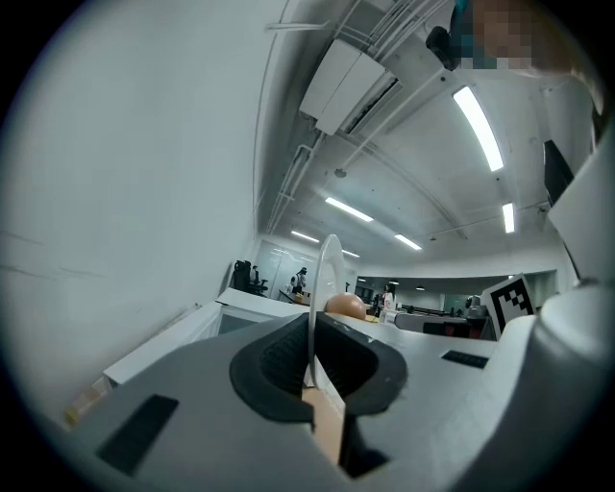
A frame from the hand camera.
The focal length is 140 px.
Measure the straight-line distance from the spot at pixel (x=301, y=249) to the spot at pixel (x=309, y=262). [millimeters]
Around 613 mm.

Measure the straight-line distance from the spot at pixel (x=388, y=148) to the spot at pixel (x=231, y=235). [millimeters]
Around 2693 mm.

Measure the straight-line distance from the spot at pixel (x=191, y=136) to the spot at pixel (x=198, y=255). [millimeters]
Around 772 mm.

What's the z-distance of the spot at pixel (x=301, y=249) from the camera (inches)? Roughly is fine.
Around 217 in.

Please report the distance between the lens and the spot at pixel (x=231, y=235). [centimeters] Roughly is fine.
Around 165 cm.

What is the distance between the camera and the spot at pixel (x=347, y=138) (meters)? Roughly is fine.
Around 1.97 m.

